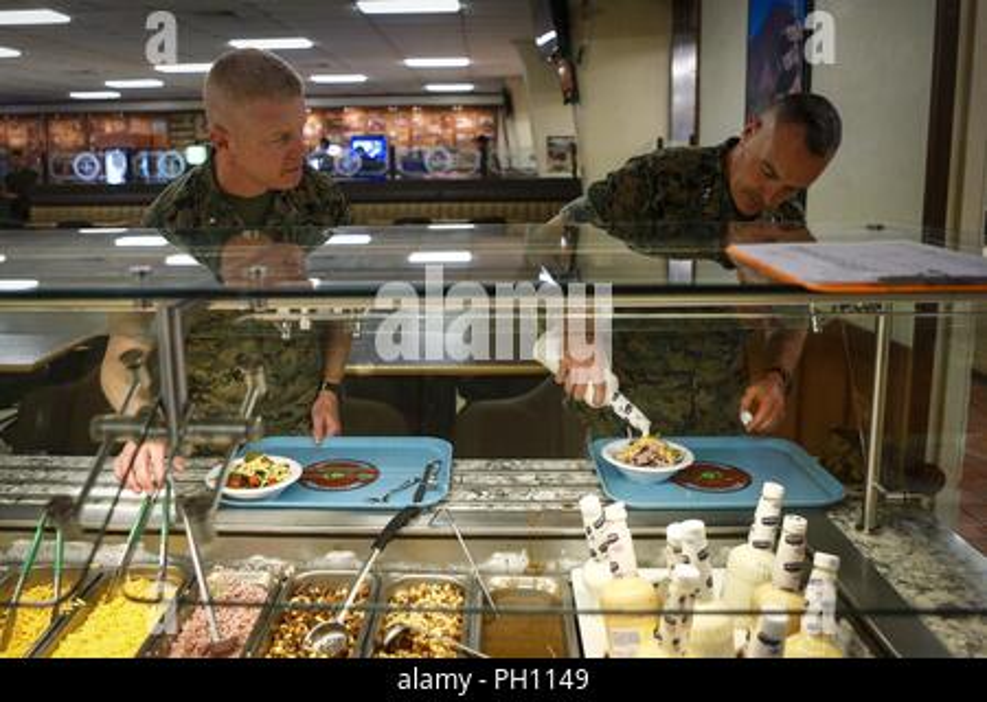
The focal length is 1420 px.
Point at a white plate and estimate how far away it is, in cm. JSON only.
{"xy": [257, 490], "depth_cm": 241.2}
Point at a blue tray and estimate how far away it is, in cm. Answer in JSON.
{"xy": [740, 457], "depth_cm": 264.7}
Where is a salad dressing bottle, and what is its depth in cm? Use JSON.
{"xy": [626, 591], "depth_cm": 199.1}
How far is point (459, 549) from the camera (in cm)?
229.7
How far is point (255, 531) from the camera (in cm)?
235.1
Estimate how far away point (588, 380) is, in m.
2.445
